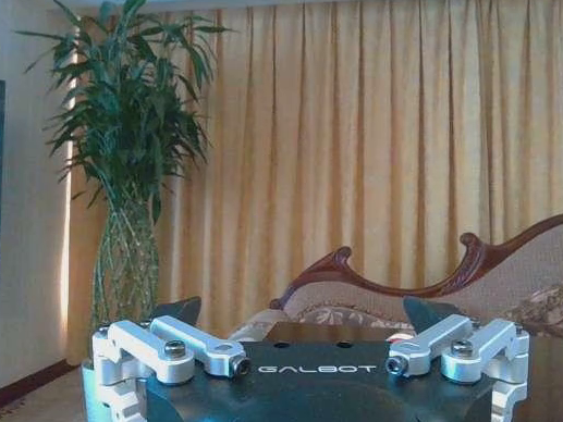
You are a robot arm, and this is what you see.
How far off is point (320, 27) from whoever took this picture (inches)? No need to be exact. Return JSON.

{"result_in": 102}

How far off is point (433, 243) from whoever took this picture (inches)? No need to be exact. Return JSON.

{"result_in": 95}

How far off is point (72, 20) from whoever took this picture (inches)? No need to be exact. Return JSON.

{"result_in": 82}

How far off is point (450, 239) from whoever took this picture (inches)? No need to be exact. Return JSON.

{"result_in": 94}

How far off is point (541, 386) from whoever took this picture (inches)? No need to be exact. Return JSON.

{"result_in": 21}

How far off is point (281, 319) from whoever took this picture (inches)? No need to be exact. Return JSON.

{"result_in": 72}

